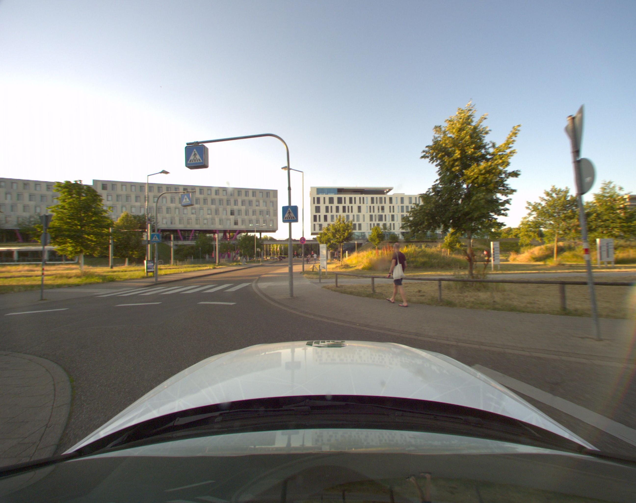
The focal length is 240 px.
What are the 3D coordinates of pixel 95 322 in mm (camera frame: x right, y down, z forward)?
(-6002, 1883, 6296)

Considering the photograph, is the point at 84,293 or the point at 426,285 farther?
the point at 84,293

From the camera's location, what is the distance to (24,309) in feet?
28.9

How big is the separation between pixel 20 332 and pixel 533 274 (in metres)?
22.1

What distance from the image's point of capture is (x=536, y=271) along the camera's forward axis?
1664 centimetres

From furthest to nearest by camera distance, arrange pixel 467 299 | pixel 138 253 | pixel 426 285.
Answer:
1. pixel 138 253
2. pixel 426 285
3. pixel 467 299

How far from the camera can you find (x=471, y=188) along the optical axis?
334 inches

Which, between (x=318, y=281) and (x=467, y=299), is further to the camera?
(x=318, y=281)

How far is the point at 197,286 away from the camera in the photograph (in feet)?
46.9

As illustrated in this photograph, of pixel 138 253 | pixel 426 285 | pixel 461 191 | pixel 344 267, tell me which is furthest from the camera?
pixel 138 253

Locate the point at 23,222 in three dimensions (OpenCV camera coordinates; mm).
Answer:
(-88864, -8127, 70667)

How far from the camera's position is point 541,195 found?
66.7 ft

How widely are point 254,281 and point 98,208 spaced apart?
17545 millimetres

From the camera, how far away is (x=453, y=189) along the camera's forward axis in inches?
344

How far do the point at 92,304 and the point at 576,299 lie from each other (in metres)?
16.7

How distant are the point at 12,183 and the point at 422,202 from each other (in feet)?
414

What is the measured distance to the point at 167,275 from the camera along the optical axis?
72.5 ft

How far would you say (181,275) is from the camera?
22.0 m

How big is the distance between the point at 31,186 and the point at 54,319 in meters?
117

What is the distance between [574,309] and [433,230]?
4.00 meters

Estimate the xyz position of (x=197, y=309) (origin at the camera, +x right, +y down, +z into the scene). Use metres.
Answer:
(-3.90, 1.81, 7.41)

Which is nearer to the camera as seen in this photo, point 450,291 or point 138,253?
point 450,291

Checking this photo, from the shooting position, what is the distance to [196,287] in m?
13.4
